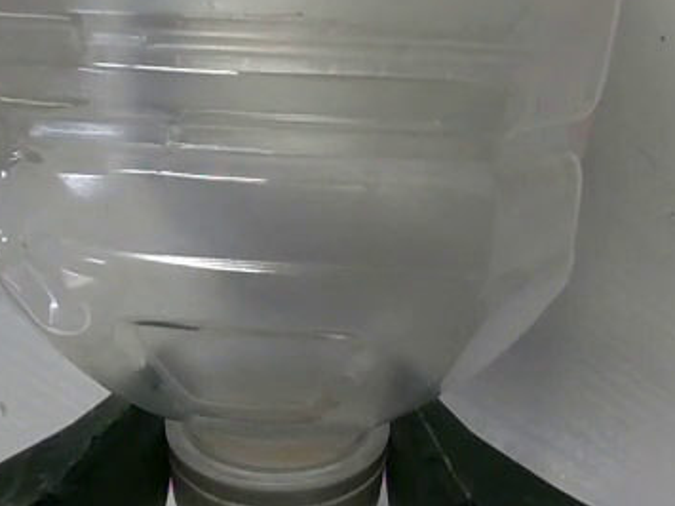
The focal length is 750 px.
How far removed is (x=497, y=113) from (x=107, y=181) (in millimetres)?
42

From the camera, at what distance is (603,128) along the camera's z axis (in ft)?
0.49

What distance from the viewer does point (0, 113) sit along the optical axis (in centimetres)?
8.2

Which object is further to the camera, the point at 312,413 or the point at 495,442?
the point at 495,442

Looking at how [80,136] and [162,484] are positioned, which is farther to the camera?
[162,484]

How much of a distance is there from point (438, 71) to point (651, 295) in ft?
0.35

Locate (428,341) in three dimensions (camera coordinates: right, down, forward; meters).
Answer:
(0.011, 0.011, 0.091)

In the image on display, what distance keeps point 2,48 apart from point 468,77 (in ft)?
0.16

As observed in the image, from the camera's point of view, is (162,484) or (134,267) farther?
(162,484)

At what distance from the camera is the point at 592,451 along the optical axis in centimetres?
17.5

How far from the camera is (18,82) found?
0.261 feet

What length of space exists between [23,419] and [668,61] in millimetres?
166

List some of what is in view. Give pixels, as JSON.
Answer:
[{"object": "clear boxy bottle", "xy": [272, 124]}]

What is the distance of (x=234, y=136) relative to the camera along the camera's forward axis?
7.8cm

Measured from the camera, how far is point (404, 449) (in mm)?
113

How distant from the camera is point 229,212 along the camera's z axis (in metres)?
0.08

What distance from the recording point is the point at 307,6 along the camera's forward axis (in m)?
0.07

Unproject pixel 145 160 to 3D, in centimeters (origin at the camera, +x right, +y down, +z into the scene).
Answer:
(-2.1, -1.0, 8.0)
